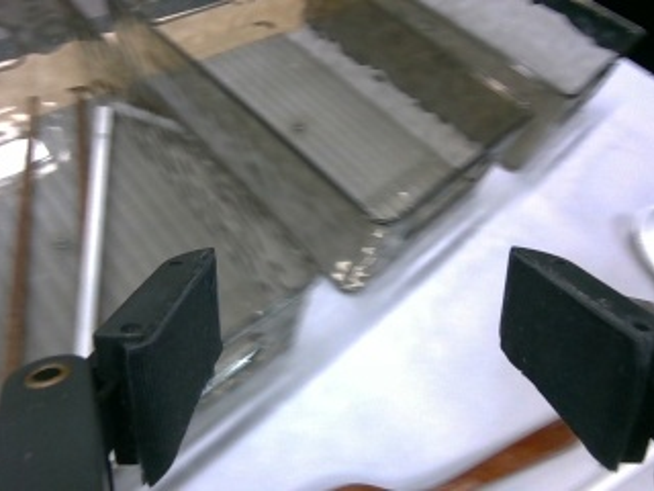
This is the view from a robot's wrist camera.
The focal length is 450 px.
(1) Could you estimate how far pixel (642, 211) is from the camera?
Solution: Approximately 364 mm
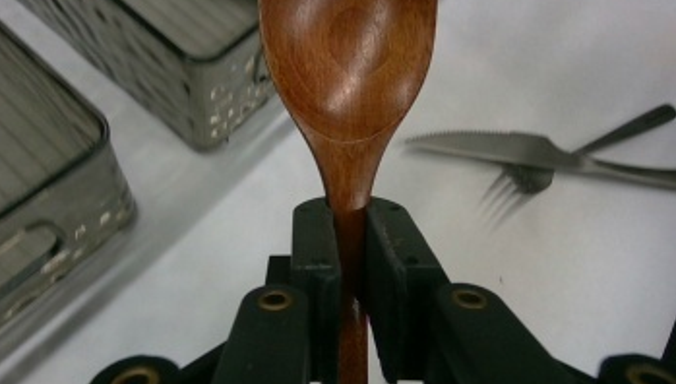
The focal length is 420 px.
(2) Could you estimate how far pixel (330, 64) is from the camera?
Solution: Approximately 83 mm
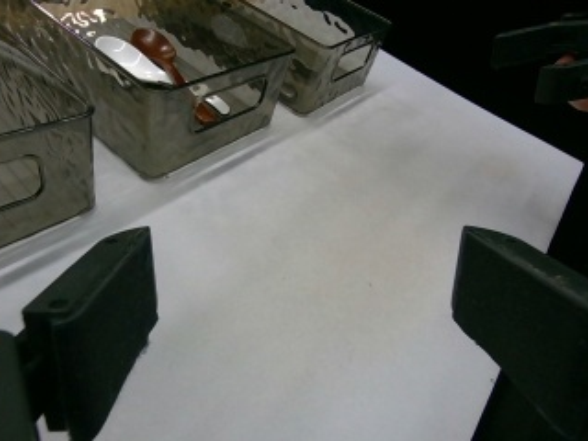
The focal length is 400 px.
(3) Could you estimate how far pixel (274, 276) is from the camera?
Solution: Approximately 267 mm
